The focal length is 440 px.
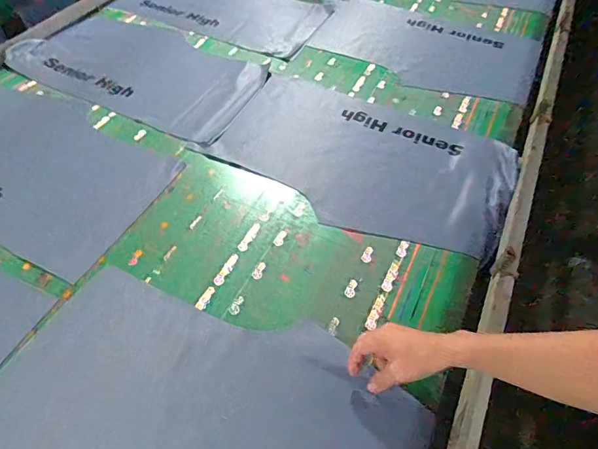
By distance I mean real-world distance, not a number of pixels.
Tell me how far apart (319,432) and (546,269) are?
0.45 m

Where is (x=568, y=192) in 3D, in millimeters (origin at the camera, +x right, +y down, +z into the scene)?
(472, -57, 767)

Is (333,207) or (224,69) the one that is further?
(224,69)

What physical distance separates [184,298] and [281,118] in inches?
19.53

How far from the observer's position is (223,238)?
0.79 meters

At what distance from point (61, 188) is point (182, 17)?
28.94 inches

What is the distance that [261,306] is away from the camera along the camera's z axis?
700 millimetres

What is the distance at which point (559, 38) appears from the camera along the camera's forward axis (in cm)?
121.3

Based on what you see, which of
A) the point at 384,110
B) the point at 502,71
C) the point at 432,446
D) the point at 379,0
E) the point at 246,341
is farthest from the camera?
the point at 379,0

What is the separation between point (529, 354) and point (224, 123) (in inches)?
30.10

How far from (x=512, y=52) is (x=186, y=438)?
4.256ft

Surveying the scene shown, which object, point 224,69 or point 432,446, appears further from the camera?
point 224,69

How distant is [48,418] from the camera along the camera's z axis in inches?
23.39

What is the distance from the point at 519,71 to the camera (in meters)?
1.30

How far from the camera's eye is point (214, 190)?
86.0 cm

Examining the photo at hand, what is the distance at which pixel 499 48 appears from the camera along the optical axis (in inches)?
49.88

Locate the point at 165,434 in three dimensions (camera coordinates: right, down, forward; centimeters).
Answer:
(-17.9, 28.2, 58.7)

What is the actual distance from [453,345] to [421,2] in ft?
4.18

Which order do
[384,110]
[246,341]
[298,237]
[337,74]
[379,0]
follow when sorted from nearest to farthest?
[246,341]
[298,237]
[384,110]
[337,74]
[379,0]

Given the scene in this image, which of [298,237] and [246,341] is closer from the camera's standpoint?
[246,341]

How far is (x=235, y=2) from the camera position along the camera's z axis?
1327 millimetres

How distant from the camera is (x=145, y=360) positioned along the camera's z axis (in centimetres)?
64.1

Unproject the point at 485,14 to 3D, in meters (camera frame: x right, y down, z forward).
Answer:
(0.582, -0.653, 1.363)
